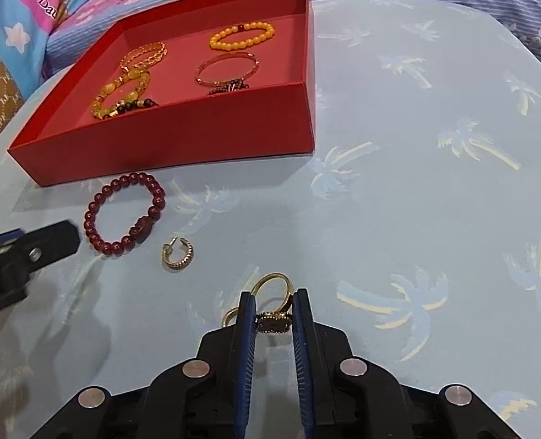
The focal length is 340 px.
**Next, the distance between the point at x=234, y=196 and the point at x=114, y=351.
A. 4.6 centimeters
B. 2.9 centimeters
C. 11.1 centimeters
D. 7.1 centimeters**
C. 11.1 centimeters

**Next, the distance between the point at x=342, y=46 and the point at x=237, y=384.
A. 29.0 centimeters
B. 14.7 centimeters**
A. 29.0 centimeters

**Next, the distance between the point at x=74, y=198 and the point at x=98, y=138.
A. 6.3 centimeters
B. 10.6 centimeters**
A. 6.3 centimeters

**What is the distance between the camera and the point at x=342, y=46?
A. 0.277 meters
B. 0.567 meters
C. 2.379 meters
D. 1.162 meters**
A. 0.277 meters

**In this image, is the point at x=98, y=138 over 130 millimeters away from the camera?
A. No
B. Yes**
B. Yes

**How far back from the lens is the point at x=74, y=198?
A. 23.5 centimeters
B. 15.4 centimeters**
A. 23.5 centimeters

